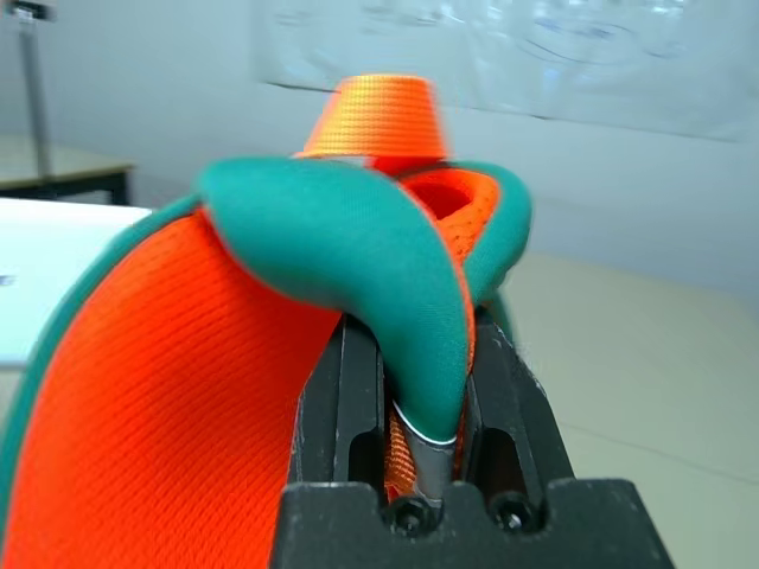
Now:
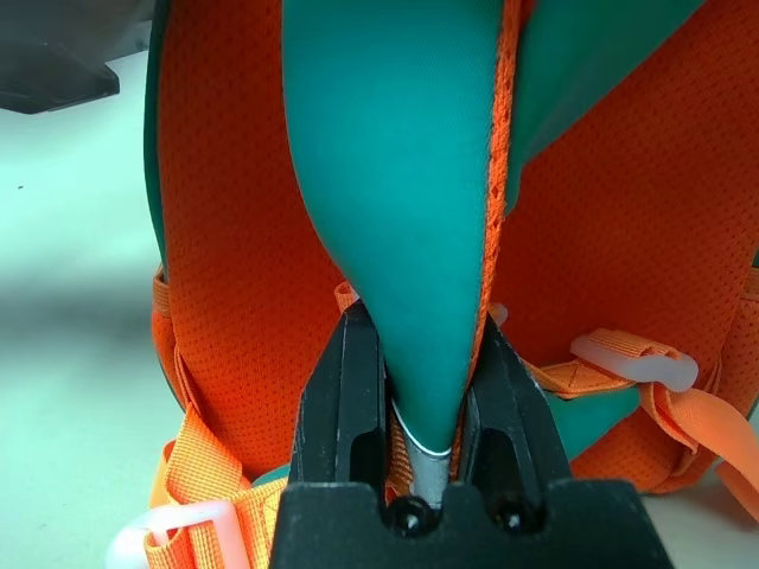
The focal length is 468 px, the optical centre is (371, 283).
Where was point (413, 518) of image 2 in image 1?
on the gripper
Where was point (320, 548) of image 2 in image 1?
on the gripper
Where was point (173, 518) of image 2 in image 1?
out of view
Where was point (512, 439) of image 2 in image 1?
on the gripper
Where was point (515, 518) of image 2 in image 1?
on the gripper
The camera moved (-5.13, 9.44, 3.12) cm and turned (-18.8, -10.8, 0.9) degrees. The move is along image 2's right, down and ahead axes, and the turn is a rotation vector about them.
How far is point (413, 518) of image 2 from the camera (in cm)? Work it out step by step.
In image 1: it moves with the camera, so can't triangulate
Depth ≈ 6.3 cm
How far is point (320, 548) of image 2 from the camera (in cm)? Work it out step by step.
In image 1: it moves with the camera, so can't triangulate
Depth ≈ 5.7 cm
